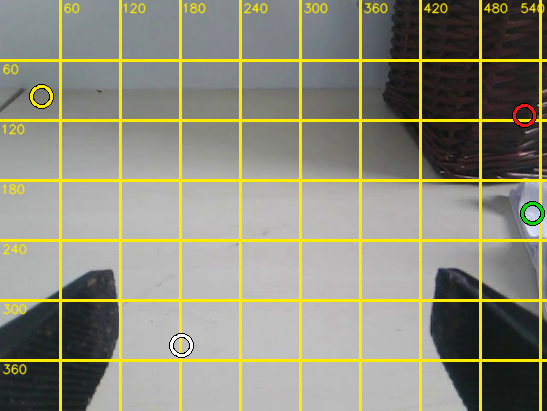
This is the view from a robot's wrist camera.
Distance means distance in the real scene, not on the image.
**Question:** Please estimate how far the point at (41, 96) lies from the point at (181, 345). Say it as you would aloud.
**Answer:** Five hundred fifteen millimetres

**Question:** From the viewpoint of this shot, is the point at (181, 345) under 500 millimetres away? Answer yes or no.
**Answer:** Yes

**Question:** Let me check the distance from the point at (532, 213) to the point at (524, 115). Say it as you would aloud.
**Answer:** Ninety-five millimetres

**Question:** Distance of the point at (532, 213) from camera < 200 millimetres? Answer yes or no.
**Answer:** No

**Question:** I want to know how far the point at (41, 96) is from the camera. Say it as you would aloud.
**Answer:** Six hundred forty-three millimetres

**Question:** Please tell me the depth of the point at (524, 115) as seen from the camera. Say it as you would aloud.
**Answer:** Four hundred five millimetres

